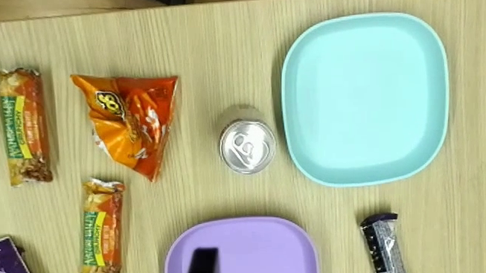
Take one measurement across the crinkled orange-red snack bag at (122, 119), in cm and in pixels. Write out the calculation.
Real span: about 9.1 cm
Endpoints: (122, 164), (123, 77)
Apparent span = sqrt((123 - 122)^2 + (164 - 77)^2) = 87 px
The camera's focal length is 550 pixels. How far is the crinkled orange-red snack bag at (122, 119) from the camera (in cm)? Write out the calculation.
Distance = focal length * real span / apparent span = 550 * 9.1 / 87 = 57.5 cm
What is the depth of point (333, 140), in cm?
63.9
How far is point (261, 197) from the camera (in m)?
0.654
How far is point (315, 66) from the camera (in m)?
0.612
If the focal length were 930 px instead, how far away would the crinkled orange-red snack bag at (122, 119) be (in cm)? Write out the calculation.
Distance = focal length * real span / apparent span = 930 * 9.1 / 87 = 97.3 cm
